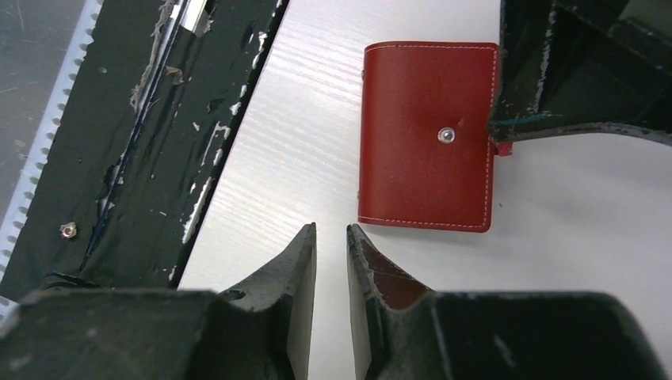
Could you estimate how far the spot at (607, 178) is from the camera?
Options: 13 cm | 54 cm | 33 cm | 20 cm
20 cm
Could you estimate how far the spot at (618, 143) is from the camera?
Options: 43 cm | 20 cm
20 cm
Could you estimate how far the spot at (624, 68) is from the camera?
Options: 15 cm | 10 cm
10 cm
